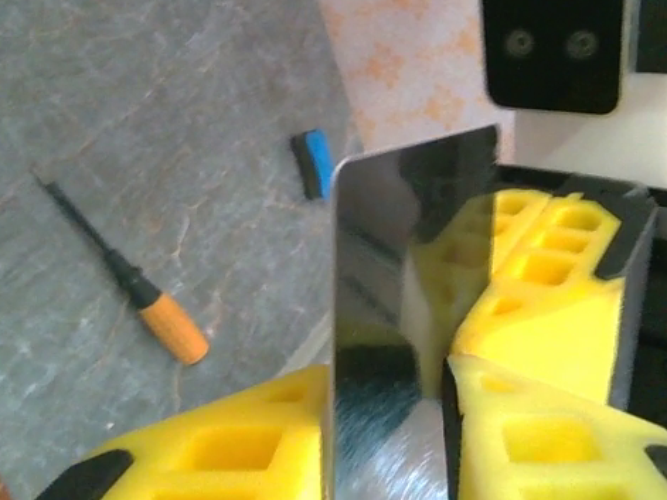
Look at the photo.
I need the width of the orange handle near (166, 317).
about 2.2 centimeters
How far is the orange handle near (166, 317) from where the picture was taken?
about 35.7 centimeters
